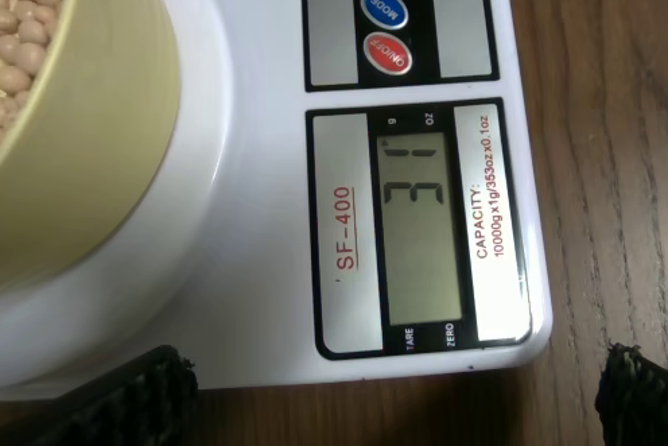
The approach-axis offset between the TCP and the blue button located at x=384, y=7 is 7.4 centimetres.
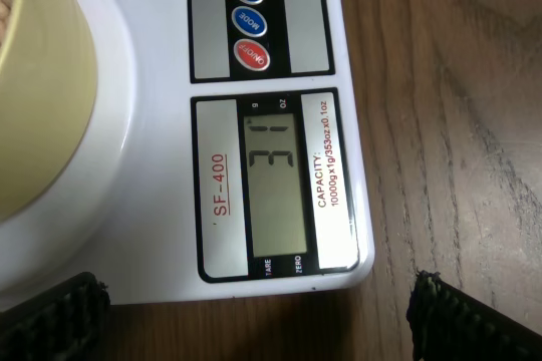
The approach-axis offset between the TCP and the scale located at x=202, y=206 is 2.9 centimetres.
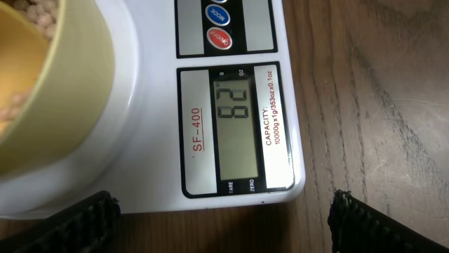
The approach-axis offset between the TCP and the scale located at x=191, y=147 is 2.8 centimetres.
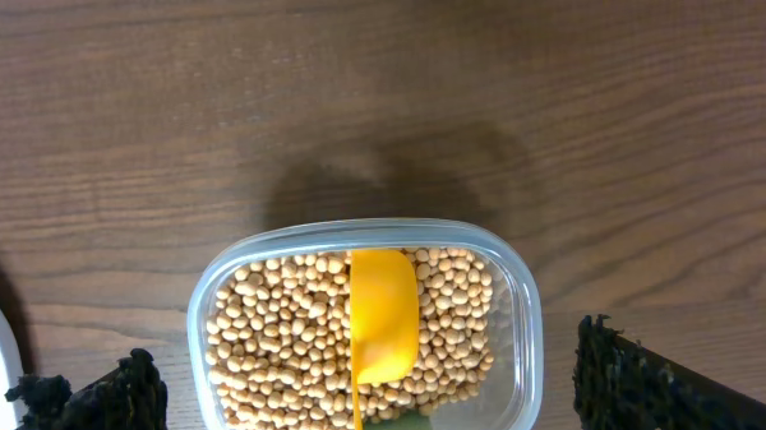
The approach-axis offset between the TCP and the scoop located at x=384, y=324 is 8.7 centimetres.
